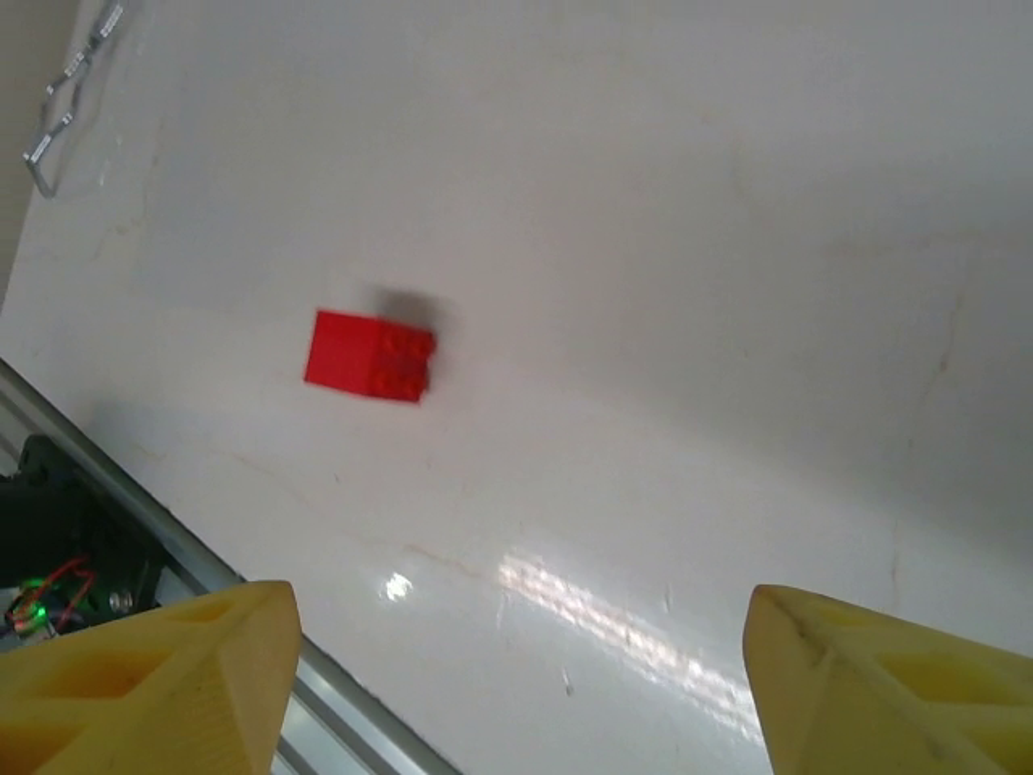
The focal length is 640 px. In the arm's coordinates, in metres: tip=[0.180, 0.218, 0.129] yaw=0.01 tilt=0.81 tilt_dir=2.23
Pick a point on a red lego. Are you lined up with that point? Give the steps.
Red lego: pixel (368, 357)
Spot straight below the gripper: (729, 547)
Gap right in the image ≈ -0.124 m
Gap up in the image ≈ 0.067 m
Image right, in the arm's axes = (cos(yaw), sin(yaw)) = (cos(0.01), sin(0.01)) = (1.000, 0.010)
Image up, in the arm's axes = (-sin(yaw), cos(yaw)) = (-0.010, 1.000)
Move = gap right × image right + gap up × image up = -0.124 × (1.000, 0.010) + 0.067 × (-0.010, 1.000) = (-0.125, 0.066) m
Goal = tip + move = (0.180, 0.218) + (-0.125, 0.066) = (0.055, 0.284) m
Length of the move = √((-0.125)² + 0.066²) = 0.141 m
Lined up (within 0.02 m)? 0.141 ≥ 0.02, so no
